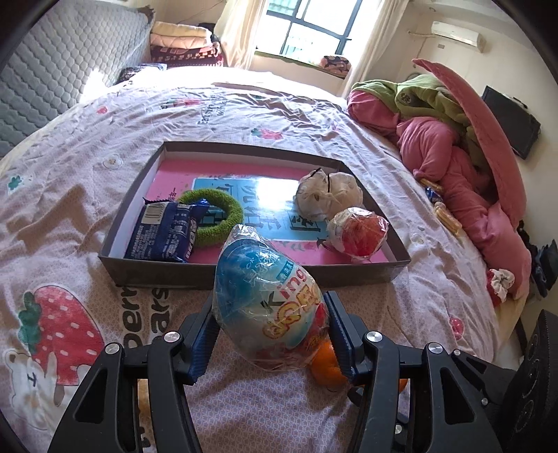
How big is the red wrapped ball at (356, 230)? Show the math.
Real span: about 4.9 cm
Endpoints: (341, 253), (370, 211)
Apparent span = sqrt((370 - 341)^2 + (253 - 211)^2) = 51 px
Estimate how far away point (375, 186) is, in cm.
37.8
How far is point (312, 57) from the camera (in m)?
2.14
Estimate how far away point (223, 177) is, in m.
0.28
